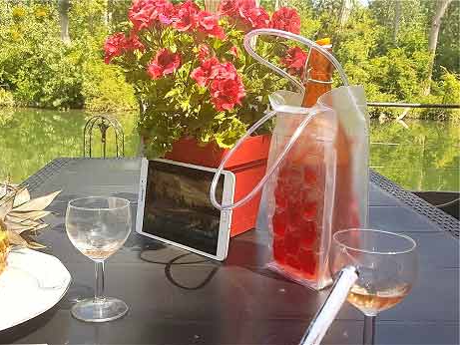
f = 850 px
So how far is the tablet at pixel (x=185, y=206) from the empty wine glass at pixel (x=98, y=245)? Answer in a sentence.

The estimated distance from the empty wine glass at pixel (x=98, y=245) to the tablet at pixel (x=185, y=206) is 25 centimetres.

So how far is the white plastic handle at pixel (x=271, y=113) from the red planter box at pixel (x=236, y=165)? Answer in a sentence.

The estimated distance from the red planter box at pixel (x=236, y=165) to the white plastic handle at pixel (x=271, y=113) is 12 centimetres.

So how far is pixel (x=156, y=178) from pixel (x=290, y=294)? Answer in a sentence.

The estimated distance from pixel (x=290, y=294) to pixel (x=156, y=178) is 30 centimetres.

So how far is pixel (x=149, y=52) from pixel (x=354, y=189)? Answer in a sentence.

The estimated distance from pixel (x=354, y=189) to pixel (x=149, y=52) is 33 centimetres.

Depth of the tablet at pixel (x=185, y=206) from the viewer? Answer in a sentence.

Measured from the camera, the tablet at pixel (x=185, y=206) is 124 centimetres away.

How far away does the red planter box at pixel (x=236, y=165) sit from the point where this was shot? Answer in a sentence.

By my estimate, the red planter box at pixel (x=236, y=165) is 121 centimetres from the camera.

